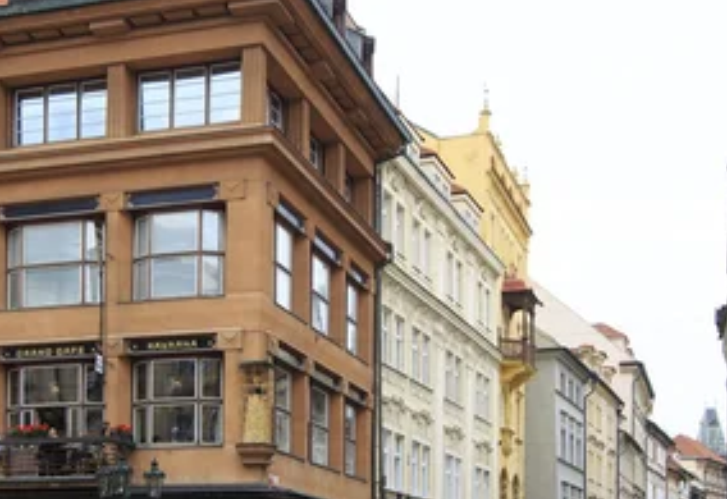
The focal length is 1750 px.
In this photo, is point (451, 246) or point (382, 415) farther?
point (451, 246)

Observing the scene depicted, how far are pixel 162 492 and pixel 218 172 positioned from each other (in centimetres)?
727

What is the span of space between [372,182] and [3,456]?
15641 mm

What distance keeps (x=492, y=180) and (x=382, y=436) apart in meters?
23.3

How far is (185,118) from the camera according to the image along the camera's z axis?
40130mm

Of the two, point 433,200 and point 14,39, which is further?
point 433,200

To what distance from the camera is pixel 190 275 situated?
130 feet

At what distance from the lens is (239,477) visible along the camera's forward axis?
126 ft

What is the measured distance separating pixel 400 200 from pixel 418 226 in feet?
9.19

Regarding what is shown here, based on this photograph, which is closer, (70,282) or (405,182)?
(70,282)

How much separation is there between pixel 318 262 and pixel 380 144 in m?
6.35

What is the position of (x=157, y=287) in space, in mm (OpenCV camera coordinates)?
(-4720, 879, 40015)

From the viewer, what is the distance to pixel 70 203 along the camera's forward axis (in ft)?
132

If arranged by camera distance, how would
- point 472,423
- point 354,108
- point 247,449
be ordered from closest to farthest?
point 247,449 < point 354,108 < point 472,423

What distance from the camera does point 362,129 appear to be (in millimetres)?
48796

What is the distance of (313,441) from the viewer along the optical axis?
44.3 meters

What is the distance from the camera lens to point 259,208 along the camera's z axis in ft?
129

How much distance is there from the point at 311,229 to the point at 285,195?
2416 millimetres

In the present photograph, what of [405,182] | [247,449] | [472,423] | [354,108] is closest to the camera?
[247,449]

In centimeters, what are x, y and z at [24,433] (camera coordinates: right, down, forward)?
(-771, 420, 3945)

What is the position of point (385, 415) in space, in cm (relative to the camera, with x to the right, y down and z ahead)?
(64, 498, 5265)

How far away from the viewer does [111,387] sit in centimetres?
3933

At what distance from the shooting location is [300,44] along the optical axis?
41668mm
